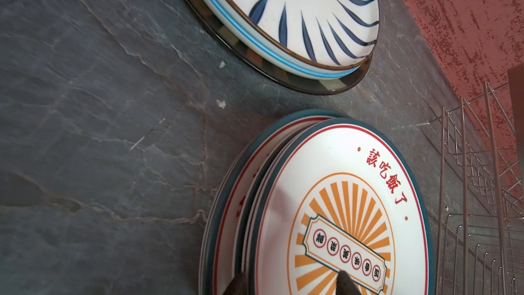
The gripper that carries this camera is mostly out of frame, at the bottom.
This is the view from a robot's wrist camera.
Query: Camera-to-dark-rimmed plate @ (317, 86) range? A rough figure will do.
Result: 171 mm.
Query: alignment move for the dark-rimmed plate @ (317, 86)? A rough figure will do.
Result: Right: 24 mm, then up: 65 mm.
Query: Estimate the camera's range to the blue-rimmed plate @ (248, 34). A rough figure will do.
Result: 131 mm.
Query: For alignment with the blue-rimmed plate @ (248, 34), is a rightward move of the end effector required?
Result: No.
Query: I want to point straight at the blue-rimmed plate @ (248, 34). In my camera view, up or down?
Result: Up.
